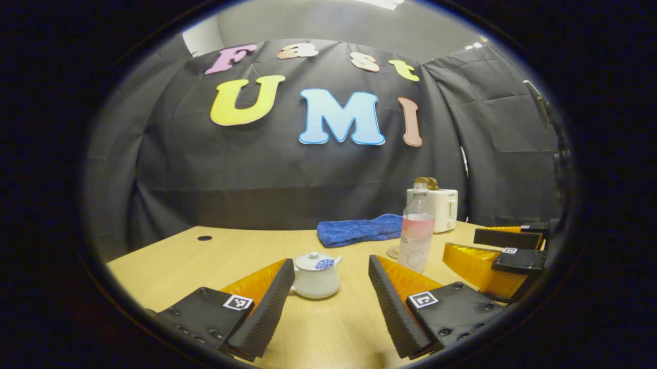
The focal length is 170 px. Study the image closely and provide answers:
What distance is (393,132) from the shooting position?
695mm

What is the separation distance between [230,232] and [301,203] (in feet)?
1.066

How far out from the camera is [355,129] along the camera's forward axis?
26.33 inches

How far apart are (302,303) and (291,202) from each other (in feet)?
1.546

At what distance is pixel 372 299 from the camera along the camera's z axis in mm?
202

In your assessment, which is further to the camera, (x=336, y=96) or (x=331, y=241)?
(x=336, y=96)

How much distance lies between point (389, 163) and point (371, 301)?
24.88 inches

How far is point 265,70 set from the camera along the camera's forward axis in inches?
23.71

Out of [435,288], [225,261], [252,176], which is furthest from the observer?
[252,176]

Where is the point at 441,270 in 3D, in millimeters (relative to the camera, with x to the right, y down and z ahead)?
(242, 197, 245)

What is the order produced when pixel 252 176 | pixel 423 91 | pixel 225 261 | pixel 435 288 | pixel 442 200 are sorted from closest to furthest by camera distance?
1. pixel 435 288
2. pixel 225 261
3. pixel 442 200
4. pixel 252 176
5. pixel 423 91

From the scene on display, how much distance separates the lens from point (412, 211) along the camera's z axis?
10.00 inches

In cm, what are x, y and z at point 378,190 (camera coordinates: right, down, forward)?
(21.8, 0.6, 68.4)

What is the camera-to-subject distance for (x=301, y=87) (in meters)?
0.633

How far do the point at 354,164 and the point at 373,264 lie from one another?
583 mm

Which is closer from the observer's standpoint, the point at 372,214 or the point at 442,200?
the point at 442,200

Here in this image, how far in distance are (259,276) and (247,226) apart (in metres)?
0.587

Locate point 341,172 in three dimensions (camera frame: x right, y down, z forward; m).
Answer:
(0.055, -0.077, 0.659)

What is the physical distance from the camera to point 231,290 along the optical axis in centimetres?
7.2

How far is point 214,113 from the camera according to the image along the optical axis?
1.794 ft

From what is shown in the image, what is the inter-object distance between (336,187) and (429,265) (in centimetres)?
47.0

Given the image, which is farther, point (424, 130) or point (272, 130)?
point (424, 130)

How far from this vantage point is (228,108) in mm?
560
